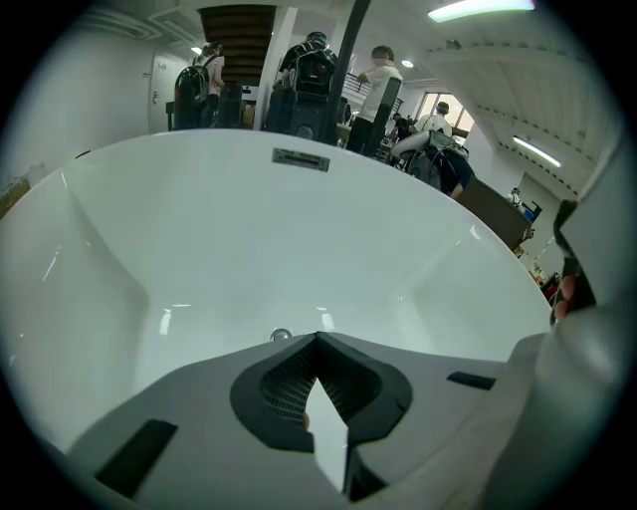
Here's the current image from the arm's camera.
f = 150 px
> How far is the overflow plate @ column 300, row 160 from where the picture was taken?
(A) 4 inches (B) 6 inches (C) 10 inches
(C) 10 inches
> At what distance from the camera does pixel column 251, row 128 appear?
(A) 74 inches (B) 43 inches (C) 25 inches
(A) 74 inches
> How far into the scene is pixel column 422, row 209, counting from the camera?
(A) 8 inches (B) 16 inches
(B) 16 inches
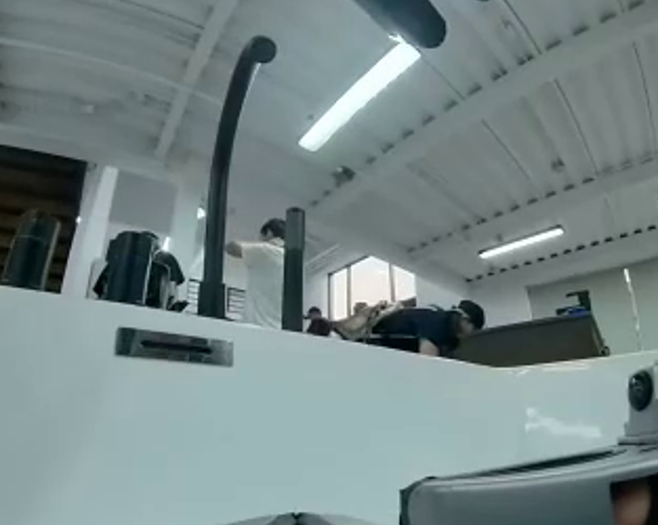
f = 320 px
> How far is pixel column 331, row 177 from where the picture was taken?
(A) 75 inches (B) 141 inches
(B) 141 inches
> At what distance from the camera does pixel column 387, row 505 appear?
(A) 7 inches (B) 22 inches (C) 39 inches (D) 13 inches
(D) 13 inches
> How far into the scene is pixel column 467, row 194, counting from the camera?
(A) 149 inches (B) 1002 inches (C) 282 inches (D) 532 inches
(A) 149 inches
